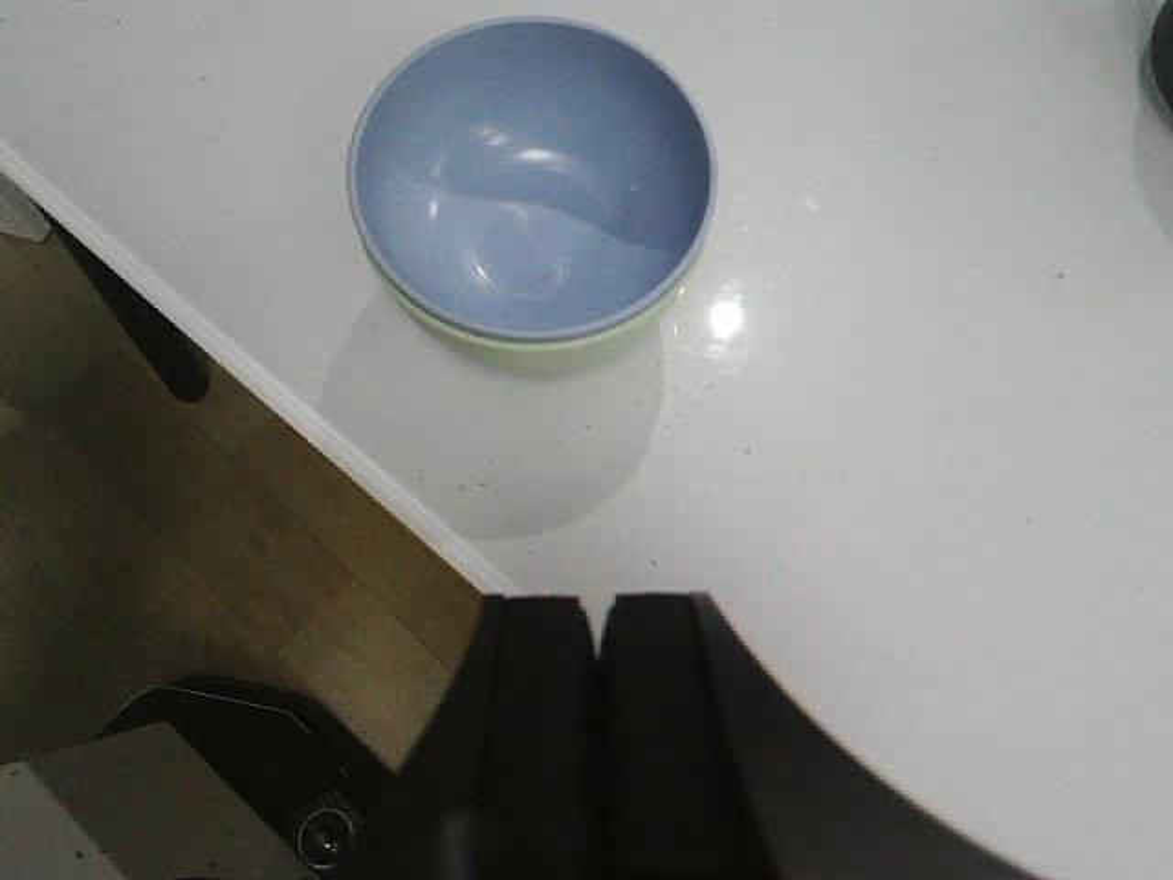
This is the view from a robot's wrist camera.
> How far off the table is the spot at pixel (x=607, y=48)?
approx. 8.4 cm
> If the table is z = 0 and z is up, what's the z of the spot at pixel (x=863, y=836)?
approx. 25.3 cm
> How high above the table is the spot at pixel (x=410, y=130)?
approx. 6.1 cm
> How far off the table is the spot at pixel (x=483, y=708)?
approx. 23.9 cm
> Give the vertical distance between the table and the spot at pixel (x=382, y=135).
approx. 6.7 cm
